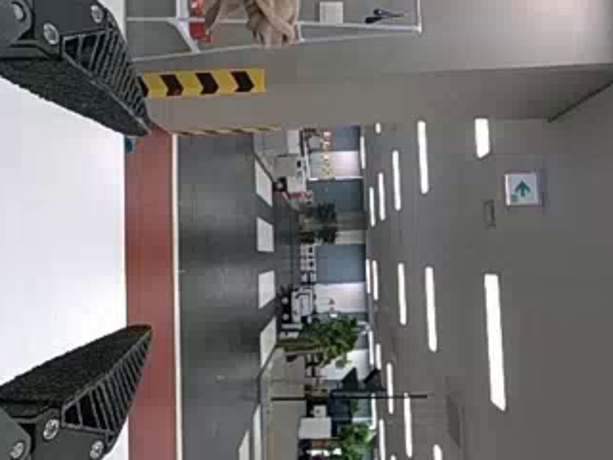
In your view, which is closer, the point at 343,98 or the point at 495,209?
the point at 343,98

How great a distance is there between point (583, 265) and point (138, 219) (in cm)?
274.3

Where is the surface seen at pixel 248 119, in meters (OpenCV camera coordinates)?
(-0.380, -0.718, 2.710)

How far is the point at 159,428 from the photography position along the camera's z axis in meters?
2.65

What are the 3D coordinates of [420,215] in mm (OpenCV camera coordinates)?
(1897, -240, 6903)

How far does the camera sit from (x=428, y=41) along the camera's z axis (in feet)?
6.93

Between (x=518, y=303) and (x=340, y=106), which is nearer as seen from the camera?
(x=340, y=106)

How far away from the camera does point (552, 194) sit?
2.89m

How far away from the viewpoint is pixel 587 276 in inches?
99.71

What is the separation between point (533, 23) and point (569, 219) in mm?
1290

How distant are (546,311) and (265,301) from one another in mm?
5211

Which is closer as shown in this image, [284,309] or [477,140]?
[477,140]

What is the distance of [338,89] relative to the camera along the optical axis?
7.439ft

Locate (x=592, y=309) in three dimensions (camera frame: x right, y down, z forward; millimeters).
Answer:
(1738, 482, 2487)

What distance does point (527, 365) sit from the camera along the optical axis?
3.34 meters

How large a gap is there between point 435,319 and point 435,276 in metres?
0.64

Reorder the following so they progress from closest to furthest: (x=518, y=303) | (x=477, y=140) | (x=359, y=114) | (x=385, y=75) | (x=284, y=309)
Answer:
1. (x=385, y=75)
2. (x=359, y=114)
3. (x=518, y=303)
4. (x=477, y=140)
5. (x=284, y=309)

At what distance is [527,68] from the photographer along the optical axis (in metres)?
2.10

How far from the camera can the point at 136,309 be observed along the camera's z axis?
2402mm

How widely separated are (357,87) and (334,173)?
27.669ft

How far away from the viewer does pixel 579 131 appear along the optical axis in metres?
2.55

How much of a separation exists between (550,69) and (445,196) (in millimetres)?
3396

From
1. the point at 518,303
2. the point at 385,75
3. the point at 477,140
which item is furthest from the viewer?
the point at 477,140
